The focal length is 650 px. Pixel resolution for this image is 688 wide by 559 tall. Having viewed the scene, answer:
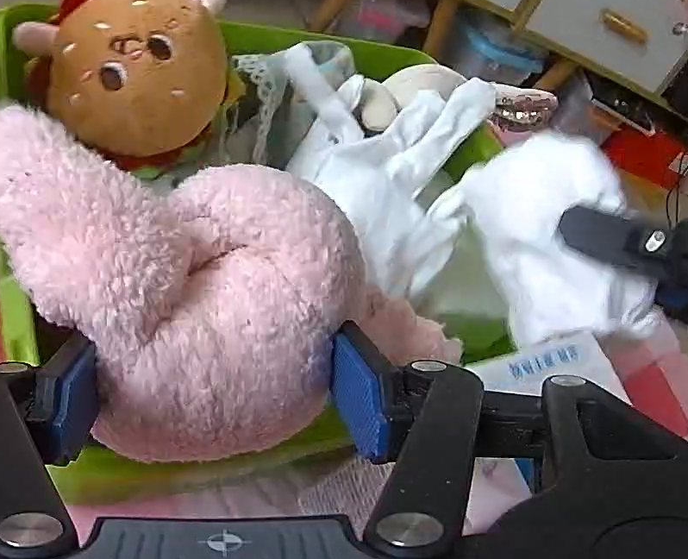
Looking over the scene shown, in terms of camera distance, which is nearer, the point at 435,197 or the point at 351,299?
the point at 351,299

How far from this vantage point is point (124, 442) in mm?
126

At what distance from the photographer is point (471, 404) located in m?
0.095

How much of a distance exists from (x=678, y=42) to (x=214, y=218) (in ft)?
4.083

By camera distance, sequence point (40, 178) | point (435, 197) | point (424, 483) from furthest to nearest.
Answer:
point (435, 197) > point (40, 178) > point (424, 483)

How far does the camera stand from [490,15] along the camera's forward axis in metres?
1.096

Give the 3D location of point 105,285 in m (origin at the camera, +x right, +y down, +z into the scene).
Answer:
(-0.044, 0.002, 0.115)

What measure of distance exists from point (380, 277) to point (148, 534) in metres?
0.185

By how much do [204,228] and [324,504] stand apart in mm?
129

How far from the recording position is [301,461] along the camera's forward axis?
24.0 centimetres

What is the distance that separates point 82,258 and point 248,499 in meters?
0.142

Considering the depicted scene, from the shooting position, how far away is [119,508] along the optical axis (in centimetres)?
20.1

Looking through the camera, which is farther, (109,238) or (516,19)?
(516,19)

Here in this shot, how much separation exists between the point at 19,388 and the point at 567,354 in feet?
0.507

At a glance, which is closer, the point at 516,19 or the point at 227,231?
the point at 227,231

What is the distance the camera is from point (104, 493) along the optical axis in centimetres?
18.9

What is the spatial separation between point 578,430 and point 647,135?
54.44 inches

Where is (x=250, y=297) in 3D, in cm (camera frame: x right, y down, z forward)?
(-1.9, 0.4, 13.0)

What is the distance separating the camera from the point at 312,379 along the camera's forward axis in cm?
13.4

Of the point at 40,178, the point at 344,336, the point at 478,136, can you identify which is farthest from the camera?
the point at 478,136

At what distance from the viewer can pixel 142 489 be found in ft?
0.644

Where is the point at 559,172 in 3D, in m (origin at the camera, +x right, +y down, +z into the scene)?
(0.081, -0.037, 0.228)

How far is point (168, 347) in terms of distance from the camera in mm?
122
